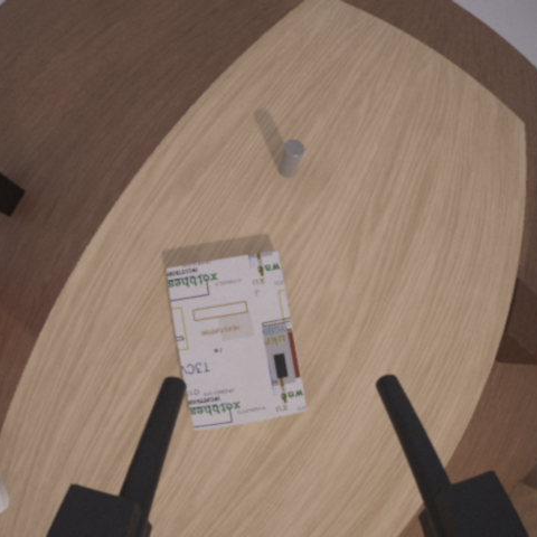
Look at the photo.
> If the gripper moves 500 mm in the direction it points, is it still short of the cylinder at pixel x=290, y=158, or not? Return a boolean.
false
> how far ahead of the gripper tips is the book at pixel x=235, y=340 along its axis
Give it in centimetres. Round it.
17
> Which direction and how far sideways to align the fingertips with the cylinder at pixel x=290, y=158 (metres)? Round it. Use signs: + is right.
0.02
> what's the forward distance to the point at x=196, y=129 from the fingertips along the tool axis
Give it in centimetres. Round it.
31
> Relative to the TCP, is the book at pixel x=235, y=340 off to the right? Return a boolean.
false
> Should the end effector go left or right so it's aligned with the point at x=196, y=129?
left
